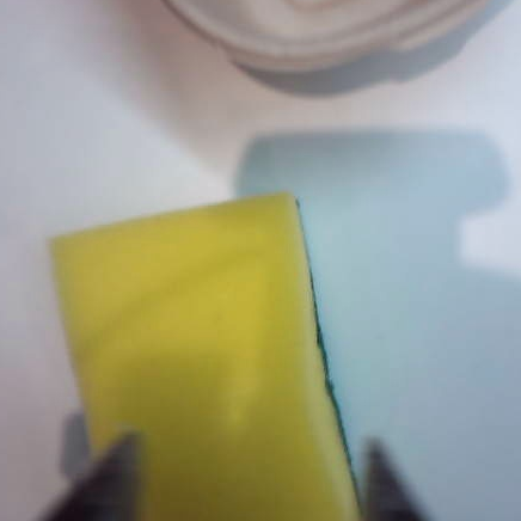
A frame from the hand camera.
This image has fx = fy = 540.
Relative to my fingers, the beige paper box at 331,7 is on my right.
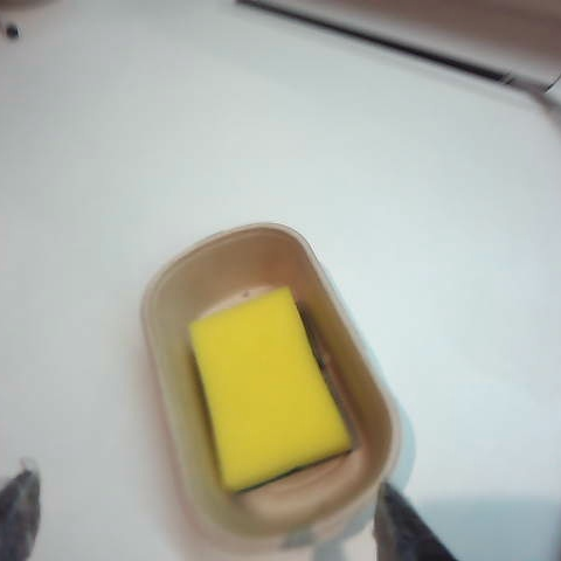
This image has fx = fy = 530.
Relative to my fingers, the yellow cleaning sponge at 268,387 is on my right.
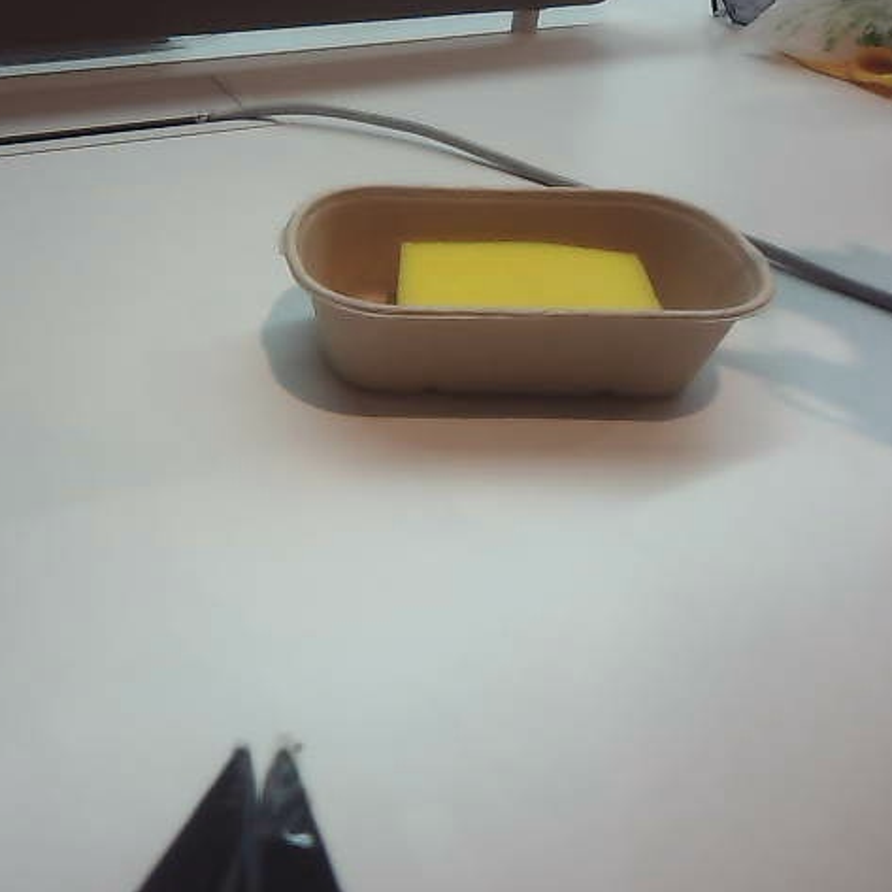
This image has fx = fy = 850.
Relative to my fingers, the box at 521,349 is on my right.
